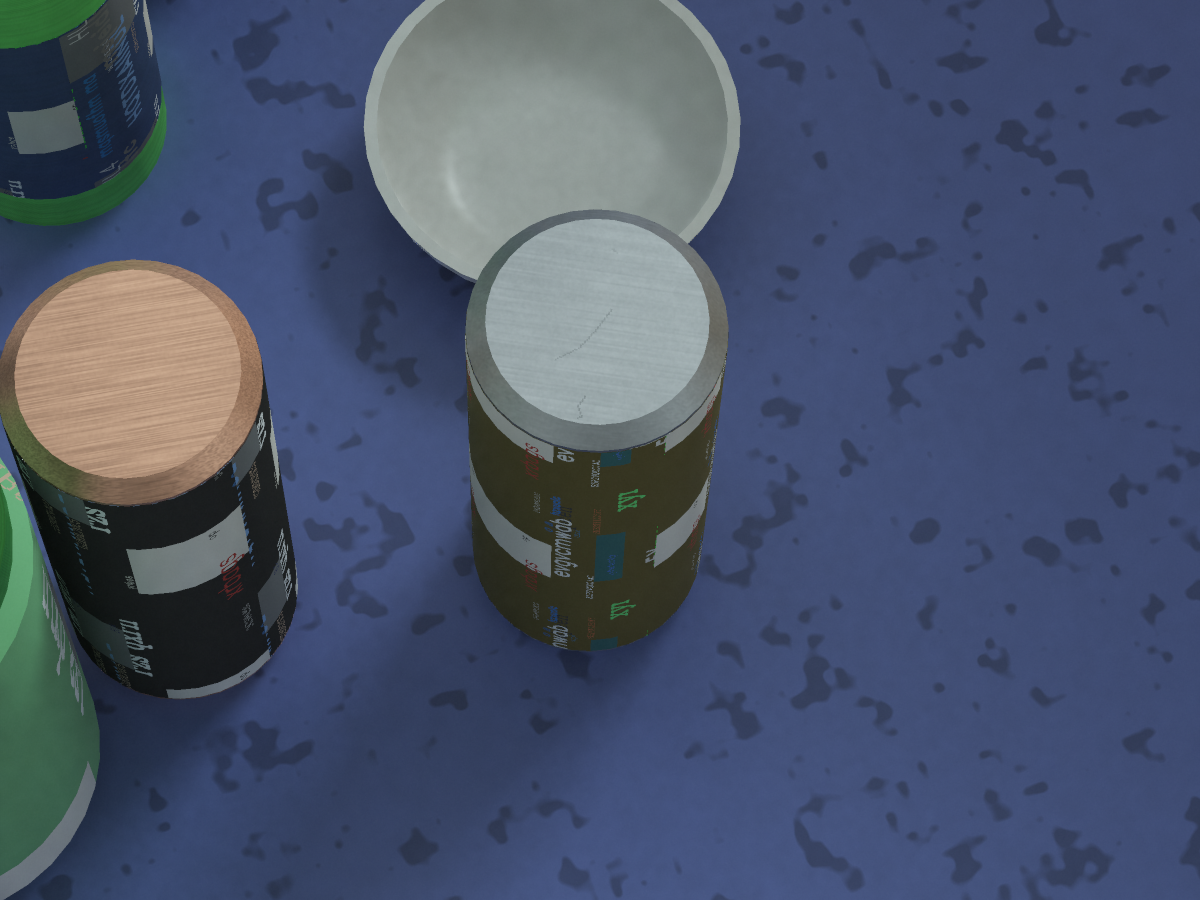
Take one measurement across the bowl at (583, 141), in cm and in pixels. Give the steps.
True size ~ 8.8 cm
Endpoints: (365, 141), (739, 141)
Size in pixels = 739 - 365 = 374 px
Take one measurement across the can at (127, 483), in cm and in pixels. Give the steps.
True size ~ 5.2 cm
Endpoints: (29, 500), (277, 459)
Size in pixels = sqrt((277 - 29)**2 + (500 - 459)**2) = 251 px
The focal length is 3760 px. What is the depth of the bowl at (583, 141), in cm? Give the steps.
Distance = focal length * true size / size in pixels = 3760 * 8.8 / 374 = 88.5 cm
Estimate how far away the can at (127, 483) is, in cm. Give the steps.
Distance = focal length * true size / size in pixels = 3760 * 5.2 / 251 = 77.9 cm
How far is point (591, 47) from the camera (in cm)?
91.8
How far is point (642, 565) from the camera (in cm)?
81.8
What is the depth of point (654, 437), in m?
0.749
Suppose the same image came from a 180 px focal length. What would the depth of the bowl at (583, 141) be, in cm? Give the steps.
Distance = focal length * true size / size in pixels = 180 * 8.8 / 374 = 4.2 cm
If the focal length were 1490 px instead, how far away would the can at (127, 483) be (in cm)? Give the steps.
Distance = focal length * true size / size in pixels = 1490 * 5.2 / 251 = 30.9 cm
